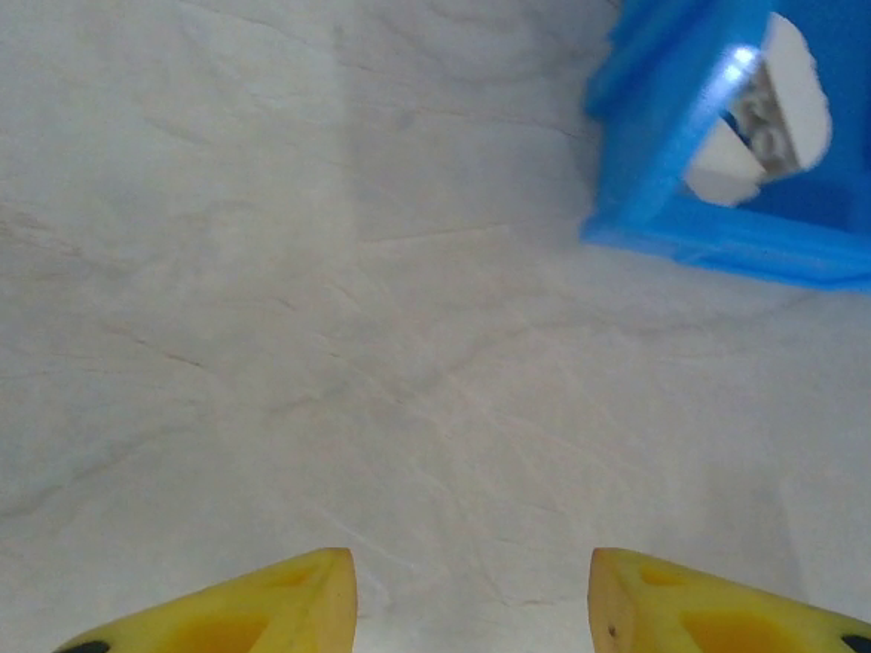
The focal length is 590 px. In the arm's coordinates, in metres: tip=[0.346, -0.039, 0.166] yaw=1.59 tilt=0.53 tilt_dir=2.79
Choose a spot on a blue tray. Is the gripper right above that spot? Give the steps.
Blue tray: at (864, 222)
Spot straight below the gripper: (394, 458)
Gap right in the picture: about 0.213 m
Gap up in the picture: about 0.103 m
Picture right, in the arm's axes = (cos(yaw), sin(yaw)) = (cos(1.59), sin(1.59)) = (-0.019, 1.000)
Picture up, in the arm's axes = (-sin(yaw), cos(yaw)) = (-1.000, -0.019)
Move = gap right * picture right + gap up * picture up = 0.213 * (-0.019, 1.000) + 0.103 * (-1.000, -0.019) = (-0.107, 0.211) m
Goal = tip + move = (0.346, -0.039) + (-0.107, 0.211) = (0.239, 0.172) m
Distance to move = sqrt((-0.107)^2 + 0.211^2) = 0.237 m
Lined up (within 0.02 m)? 0.237 >= 0.02, so no
